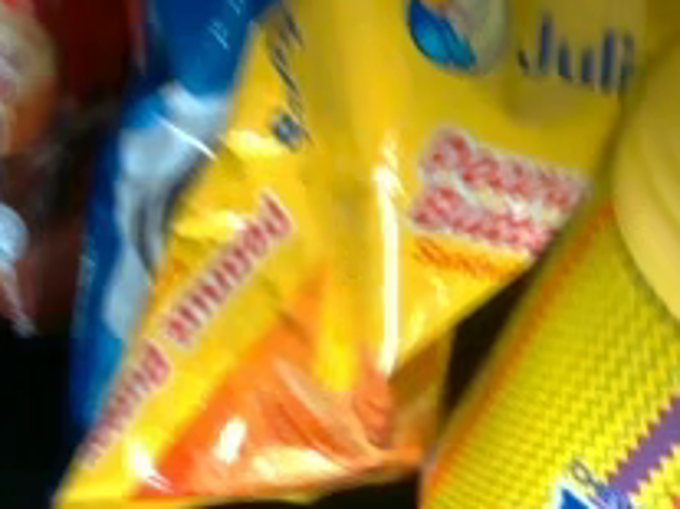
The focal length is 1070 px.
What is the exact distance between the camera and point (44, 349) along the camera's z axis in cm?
18.7

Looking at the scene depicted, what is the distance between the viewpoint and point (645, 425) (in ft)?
0.373

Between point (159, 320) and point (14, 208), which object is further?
point (14, 208)

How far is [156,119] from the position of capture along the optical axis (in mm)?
147

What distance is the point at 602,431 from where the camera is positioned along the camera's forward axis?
11.8 cm

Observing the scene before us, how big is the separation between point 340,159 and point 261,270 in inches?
0.87

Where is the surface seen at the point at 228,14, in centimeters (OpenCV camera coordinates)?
(-1.5, -3.1, 13.6)

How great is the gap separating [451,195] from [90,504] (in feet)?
0.231

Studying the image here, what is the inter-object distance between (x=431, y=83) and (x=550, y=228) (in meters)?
0.023

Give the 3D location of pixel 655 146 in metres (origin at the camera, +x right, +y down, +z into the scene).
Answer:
(0.030, -0.011, 0.108)

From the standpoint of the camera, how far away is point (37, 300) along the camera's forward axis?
0.579 ft

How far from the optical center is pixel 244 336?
0.133 m

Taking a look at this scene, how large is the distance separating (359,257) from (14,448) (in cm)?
8.6

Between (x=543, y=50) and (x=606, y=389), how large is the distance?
36 mm

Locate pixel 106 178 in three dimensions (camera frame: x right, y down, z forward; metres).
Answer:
(-0.036, -0.012, 0.159)

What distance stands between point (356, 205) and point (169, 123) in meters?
0.042

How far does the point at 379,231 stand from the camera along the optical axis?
0.113 meters

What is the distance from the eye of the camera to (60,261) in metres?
0.176

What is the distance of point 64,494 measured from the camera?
0.480 ft
